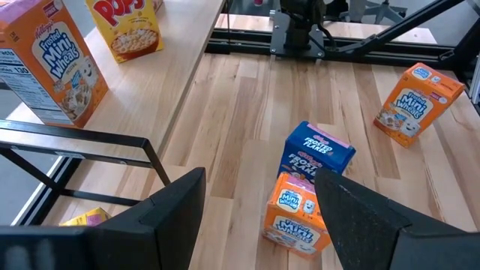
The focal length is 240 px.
what correction lines the end effector up with the yellow cereal box @ <124, 17>? horizontal and vertical
(in millimeters) No need to be exact. Tell me briefly.
Approximately 162 mm left and 94 mm up.

The blue cereal box @ <313, 150>: left or right of the hand? Tell me briefly.
right

Along the gripper's pointing direction, would the blue cereal box @ <313, 150> lie beyond a 100 mm advance?
yes

What's the spacing between the jaw tips and the orange cereal box @ <50, 74>, in millimeters? No need to be exact. Tell me briefly.
Something like 235 mm.

